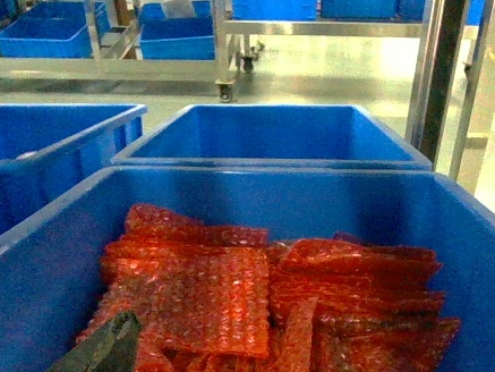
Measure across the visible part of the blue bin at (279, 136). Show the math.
True span: about 35.0 cm
Endpoints: (149, 134), (401, 138)
Span in pixels = sqrt((401 - 149)^2 + (138 - 134)^2) = 252 px
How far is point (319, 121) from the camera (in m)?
0.92
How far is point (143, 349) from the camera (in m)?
0.29
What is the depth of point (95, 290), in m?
0.40
